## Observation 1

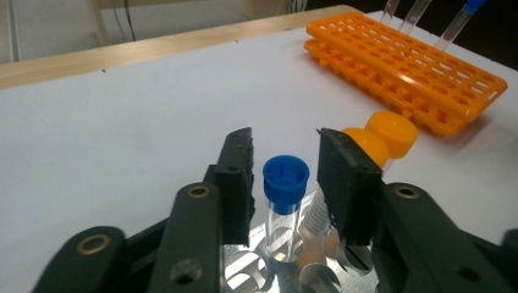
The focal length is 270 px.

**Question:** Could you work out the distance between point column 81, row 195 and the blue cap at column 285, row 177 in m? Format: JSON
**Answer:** {"result_m": 0.202}

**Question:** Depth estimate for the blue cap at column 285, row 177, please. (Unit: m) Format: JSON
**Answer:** {"result_m": 0.083}

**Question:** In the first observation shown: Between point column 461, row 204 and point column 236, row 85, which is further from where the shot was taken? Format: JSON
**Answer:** {"result": "point column 236, row 85"}

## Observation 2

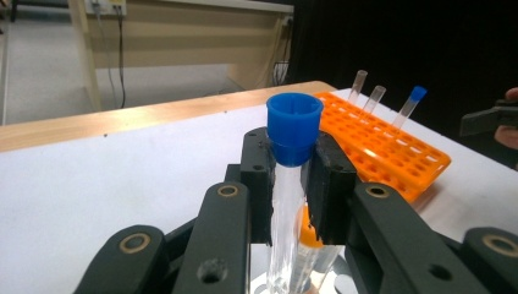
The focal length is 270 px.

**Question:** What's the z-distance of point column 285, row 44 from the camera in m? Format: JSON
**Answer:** {"result_m": 1.897}

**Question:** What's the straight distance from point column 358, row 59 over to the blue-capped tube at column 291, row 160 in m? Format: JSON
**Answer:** {"result_m": 1.436}

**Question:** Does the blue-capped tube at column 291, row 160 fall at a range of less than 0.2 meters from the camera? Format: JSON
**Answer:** {"result": true}

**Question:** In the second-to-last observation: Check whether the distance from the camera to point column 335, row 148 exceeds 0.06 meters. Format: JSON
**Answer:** {"result": true}

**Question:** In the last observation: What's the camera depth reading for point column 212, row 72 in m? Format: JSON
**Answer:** {"result_m": 2.470}

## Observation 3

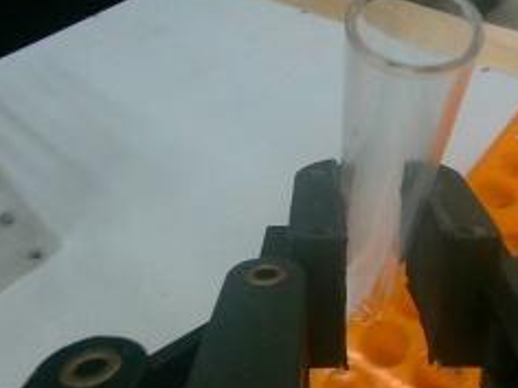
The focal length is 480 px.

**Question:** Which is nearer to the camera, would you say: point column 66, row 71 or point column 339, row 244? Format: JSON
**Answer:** {"result": "point column 339, row 244"}

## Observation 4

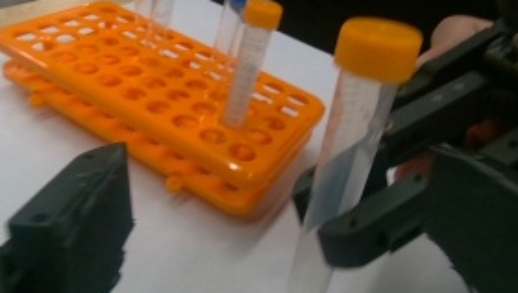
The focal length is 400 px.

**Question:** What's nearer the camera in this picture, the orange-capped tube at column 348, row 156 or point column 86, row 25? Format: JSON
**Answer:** {"result": "orange-capped tube at column 348, row 156"}

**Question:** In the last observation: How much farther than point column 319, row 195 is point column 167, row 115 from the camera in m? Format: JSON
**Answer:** {"result_m": 0.136}

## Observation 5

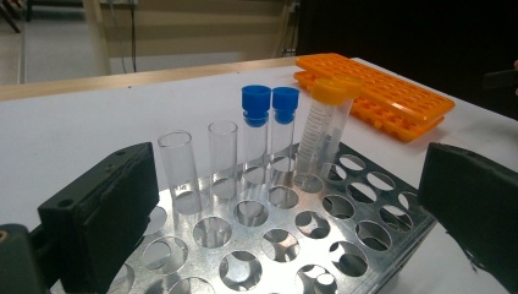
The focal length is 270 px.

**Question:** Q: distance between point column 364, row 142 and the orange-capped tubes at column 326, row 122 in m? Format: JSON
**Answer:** {"result_m": 0.221}

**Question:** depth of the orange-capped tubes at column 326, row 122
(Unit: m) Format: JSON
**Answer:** {"result_m": 0.174}

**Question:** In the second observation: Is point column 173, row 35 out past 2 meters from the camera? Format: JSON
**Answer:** {"result": false}

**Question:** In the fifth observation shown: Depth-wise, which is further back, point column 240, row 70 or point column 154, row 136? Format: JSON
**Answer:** {"result": "point column 240, row 70"}

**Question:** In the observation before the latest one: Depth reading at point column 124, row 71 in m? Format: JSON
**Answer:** {"result_m": 0.305}

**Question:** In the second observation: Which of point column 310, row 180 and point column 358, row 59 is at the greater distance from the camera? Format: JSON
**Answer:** {"result": "point column 358, row 59"}

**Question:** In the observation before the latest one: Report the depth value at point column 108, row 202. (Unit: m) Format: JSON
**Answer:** {"result_m": 0.083}

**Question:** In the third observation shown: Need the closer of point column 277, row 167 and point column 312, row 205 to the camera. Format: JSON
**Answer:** {"result": "point column 312, row 205"}

